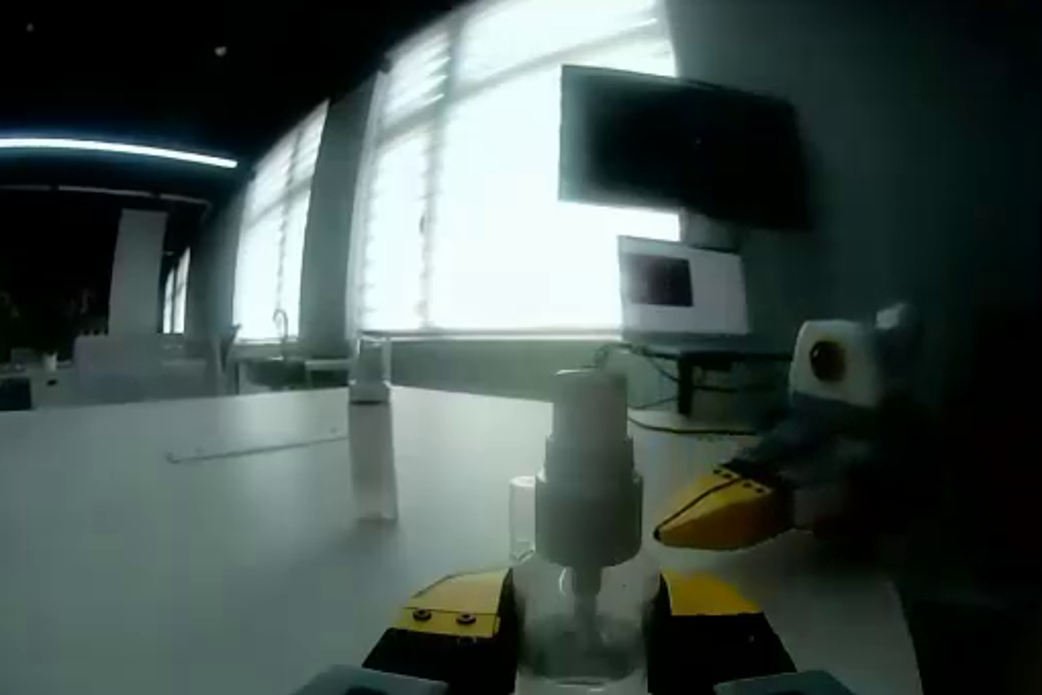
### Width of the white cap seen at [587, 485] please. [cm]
1.8 cm.

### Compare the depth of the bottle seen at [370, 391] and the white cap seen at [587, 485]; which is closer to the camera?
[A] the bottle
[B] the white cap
B

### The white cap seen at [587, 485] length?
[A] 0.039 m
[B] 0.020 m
A

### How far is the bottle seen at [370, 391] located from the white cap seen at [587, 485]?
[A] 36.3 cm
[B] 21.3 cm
B

